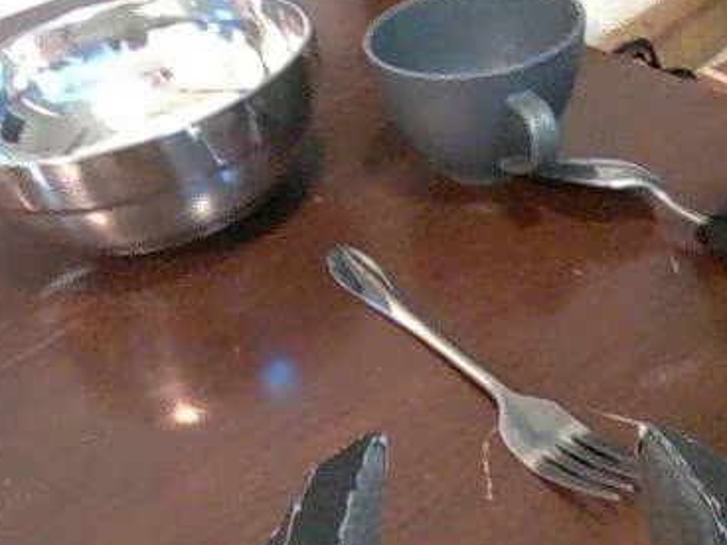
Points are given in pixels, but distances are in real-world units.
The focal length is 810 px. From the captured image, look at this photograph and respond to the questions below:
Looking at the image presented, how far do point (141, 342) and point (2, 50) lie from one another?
18.0 cm

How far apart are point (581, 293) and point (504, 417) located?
0.071 m

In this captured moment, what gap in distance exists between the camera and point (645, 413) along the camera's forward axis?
266mm

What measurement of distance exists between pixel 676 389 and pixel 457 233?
131 mm

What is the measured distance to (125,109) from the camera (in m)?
0.439

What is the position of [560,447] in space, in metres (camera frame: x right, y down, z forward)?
(0.065, 0.058, 0.261)

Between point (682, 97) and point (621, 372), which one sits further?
point (682, 97)

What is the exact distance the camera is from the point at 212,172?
0.353m

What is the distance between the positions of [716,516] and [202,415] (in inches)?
9.96

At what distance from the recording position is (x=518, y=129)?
0.350 m

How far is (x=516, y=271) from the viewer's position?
337 mm

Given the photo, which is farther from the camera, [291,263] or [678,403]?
[291,263]

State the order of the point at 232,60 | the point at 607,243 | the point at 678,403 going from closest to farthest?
the point at 678,403, the point at 607,243, the point at 232,60

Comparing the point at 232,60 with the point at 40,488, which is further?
the point at 232,60

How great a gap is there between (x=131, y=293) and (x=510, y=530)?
0.217 metres

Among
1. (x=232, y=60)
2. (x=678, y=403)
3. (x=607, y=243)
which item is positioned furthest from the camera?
(x=232, y=60)

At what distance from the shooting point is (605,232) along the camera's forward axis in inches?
13.61

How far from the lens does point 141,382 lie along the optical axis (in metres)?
0.331

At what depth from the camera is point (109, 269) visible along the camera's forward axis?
1.311 feet

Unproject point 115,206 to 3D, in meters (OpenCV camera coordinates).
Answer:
(-0.101, -0.027, 0.348)

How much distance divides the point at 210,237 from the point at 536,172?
0.521ft

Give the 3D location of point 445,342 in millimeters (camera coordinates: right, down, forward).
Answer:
(32, 27, 311)

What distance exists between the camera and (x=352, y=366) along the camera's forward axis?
31.3 cm
